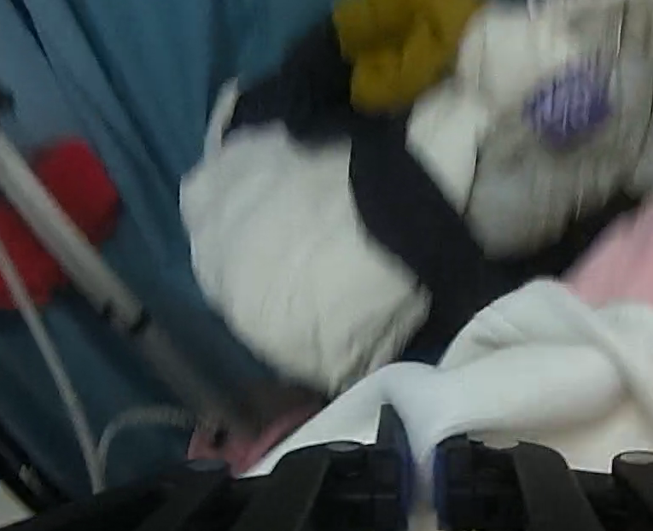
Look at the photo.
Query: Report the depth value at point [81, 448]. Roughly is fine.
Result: 140cm.
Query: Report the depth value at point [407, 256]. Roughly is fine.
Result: 72cm.
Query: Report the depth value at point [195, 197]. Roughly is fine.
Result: 102cm.
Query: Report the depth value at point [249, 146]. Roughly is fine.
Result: 100cm.
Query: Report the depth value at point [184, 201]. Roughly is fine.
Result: 104cm.
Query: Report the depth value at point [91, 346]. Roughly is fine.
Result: 128cm.
